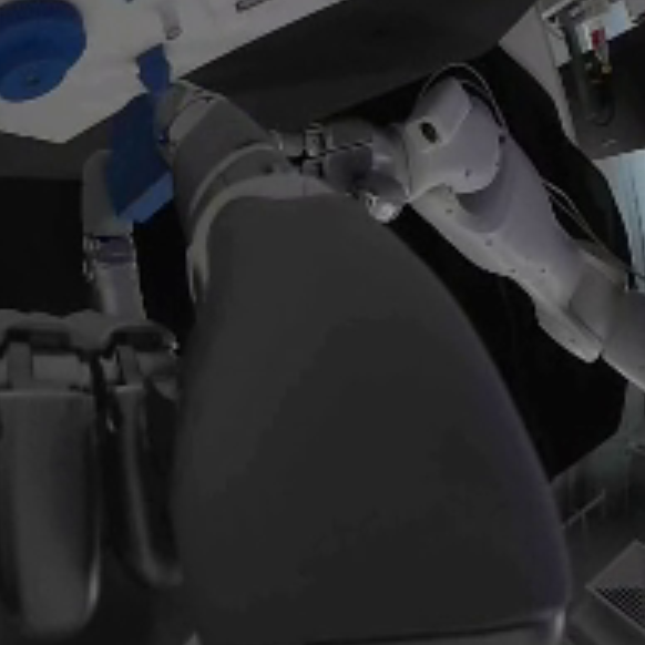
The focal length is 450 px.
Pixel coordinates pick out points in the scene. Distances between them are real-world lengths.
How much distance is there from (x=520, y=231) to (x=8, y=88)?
1.569ft

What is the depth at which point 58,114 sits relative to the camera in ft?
0.873

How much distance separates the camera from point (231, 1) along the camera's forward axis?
8.54 inches

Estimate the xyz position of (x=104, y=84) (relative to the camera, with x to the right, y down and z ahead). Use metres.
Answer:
(-0.143, -0.131, 0.260)

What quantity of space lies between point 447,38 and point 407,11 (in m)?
0.168

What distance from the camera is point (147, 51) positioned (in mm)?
240

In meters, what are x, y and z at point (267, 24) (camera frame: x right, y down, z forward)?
(-0.031, -0.163, 0.279)

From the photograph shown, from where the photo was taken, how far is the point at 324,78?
50.0 cm

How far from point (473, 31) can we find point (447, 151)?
9.37 inches

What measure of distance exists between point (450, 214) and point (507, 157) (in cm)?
8.0

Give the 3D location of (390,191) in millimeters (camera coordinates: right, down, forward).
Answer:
(63, -91, 395)

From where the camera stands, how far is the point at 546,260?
51.0 cm

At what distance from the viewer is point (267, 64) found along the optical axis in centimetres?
37.9

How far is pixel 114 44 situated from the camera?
217 millimetres

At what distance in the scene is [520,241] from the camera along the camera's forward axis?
1.569 feet

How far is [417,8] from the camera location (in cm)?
37.6
